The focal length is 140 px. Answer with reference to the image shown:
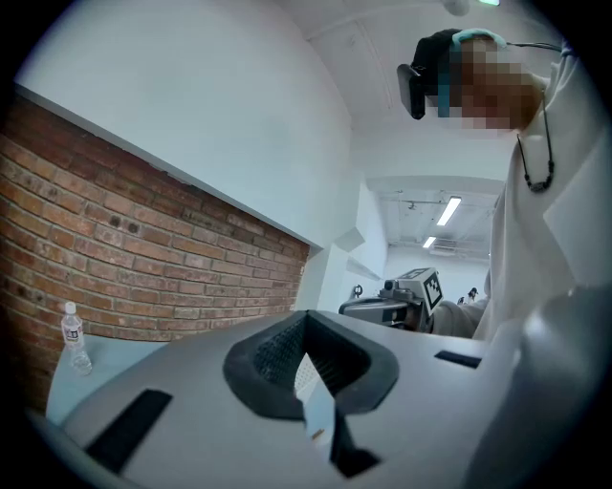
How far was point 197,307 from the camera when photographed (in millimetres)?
538

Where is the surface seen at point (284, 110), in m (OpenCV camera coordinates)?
(-0.112, -0.734, 0.635)

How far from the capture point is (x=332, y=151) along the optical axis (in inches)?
43.08

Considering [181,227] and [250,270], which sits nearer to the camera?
[181,227]

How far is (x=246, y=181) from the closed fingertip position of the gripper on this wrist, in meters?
0.584

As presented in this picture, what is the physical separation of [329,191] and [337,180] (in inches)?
7.56

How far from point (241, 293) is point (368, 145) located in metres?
1.735

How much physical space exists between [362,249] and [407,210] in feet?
7.184

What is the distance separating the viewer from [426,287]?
188mm

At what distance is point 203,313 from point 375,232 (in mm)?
3020

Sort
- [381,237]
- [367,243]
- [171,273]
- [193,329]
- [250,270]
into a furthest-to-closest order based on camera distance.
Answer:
[381,237], [367,243], [250,270], [193,329], [171,273]

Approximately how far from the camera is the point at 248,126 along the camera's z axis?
0.498 meters

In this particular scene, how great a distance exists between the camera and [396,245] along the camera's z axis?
211.53 inches

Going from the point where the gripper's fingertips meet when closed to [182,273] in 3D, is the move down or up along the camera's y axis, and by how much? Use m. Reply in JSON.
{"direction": "down", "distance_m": 0.078}

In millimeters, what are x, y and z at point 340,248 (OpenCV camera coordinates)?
(323, 61, 1267)

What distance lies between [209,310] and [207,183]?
22.51 inches

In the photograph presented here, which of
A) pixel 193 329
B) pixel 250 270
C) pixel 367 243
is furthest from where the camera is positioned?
pixel 367 243

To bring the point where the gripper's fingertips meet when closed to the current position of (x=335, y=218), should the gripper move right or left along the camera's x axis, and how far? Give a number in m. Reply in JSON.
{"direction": "right", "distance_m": 0.238}

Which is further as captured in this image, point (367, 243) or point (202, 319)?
point (367, 243)

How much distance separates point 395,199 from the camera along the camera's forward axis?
9.301ft

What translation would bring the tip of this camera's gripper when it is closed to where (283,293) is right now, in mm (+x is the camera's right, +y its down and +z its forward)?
(-162, 324, 902)

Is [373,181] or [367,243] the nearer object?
[373,181]

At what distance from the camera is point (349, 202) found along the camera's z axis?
1.116m

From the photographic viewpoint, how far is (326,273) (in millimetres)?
1097

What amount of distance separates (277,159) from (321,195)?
0.449 meters

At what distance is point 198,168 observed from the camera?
1.274ft

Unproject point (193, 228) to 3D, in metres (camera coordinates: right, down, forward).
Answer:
(-0.463, -0.055, 0.516)
